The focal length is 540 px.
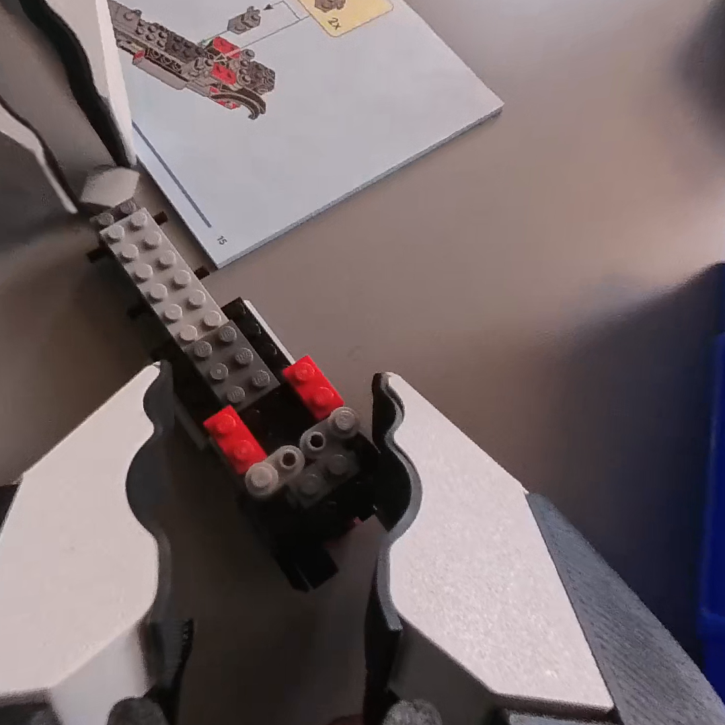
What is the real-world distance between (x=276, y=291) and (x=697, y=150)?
165mm

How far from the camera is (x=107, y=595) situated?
65 millimetres

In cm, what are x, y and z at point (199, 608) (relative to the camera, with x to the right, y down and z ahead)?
(-4.5, 6.7, 13.5)

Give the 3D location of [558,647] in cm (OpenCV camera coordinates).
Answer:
(2.4, 3.7, 7.0)

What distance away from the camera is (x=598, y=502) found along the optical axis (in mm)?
169

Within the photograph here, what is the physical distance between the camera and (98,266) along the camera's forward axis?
170mm

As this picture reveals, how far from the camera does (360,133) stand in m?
0.208

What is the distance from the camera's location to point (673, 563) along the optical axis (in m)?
0.166

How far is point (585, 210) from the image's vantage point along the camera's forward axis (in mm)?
212

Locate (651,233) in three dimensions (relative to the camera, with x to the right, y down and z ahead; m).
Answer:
(0.096, -0.042, 0.213)

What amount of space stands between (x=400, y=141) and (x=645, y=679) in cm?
18.5

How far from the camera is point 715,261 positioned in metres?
0.212

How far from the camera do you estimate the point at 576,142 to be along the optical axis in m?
0.224

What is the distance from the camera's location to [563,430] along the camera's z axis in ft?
0.579
